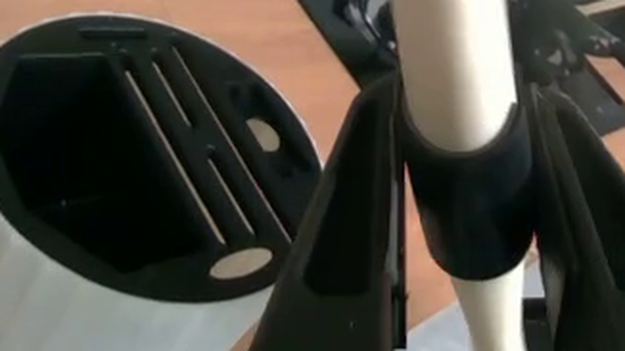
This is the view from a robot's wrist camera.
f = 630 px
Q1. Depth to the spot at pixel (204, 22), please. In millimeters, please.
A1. 673 mm

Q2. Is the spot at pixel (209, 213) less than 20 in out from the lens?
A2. yes

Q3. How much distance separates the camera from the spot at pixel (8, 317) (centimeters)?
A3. 24.2 cm

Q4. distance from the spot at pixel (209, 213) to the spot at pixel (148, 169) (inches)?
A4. 1.3 in

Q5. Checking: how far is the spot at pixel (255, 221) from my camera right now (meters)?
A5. 0.259 m

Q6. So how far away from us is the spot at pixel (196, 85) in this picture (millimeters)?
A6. 289 mm

